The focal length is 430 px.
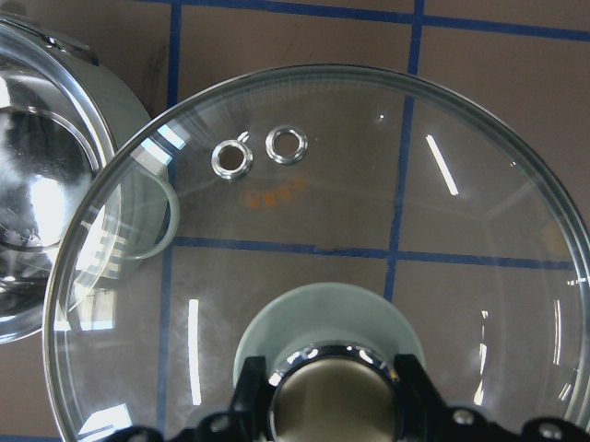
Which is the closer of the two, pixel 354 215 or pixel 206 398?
pixel 206 398

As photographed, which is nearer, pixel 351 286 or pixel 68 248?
pixel 351 286

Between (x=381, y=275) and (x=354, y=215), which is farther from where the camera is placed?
(x=381, y=275)

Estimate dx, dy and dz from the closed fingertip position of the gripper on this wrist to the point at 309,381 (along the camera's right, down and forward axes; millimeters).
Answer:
(-8, -10, -29)

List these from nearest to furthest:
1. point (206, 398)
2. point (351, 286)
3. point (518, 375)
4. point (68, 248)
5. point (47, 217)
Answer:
point (351, 286) < point (68, 248) < point (518, 375) < point (206, 398) < point (47, 217)

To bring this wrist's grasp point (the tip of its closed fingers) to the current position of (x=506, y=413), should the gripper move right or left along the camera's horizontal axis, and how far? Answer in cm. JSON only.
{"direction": "right", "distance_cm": 9.3}

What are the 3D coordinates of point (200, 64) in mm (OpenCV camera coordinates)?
(-98, -151, 418)

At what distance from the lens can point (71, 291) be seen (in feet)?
0.64

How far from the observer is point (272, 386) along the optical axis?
5.20 inches

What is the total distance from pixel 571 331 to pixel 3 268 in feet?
1.47

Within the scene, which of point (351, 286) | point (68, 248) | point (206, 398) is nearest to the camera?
point (351, 286)

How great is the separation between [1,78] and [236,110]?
289 millimetres

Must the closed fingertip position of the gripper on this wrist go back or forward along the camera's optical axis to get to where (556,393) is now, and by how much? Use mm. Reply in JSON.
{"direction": "forward", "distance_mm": 38}

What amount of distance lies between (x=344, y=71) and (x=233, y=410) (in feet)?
0.46

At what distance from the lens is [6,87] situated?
36.7cm

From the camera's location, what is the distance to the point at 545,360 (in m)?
0.20

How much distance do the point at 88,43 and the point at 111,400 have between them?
1.145 ft

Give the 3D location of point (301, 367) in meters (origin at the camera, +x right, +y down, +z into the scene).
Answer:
(0.000, 0.046, 0.131)

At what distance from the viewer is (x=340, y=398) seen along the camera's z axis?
130mm

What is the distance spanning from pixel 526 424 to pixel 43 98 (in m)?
0.42

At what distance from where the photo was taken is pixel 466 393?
24.4 cm

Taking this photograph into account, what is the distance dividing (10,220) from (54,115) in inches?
4.25

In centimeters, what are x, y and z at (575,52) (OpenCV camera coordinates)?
(28.0, -16.9, 43.1)

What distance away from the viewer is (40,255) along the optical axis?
1.314ft

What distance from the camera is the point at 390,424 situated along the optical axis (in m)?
0.13

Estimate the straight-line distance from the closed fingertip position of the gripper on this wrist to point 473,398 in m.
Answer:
0.12

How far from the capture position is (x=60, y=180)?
0.39m
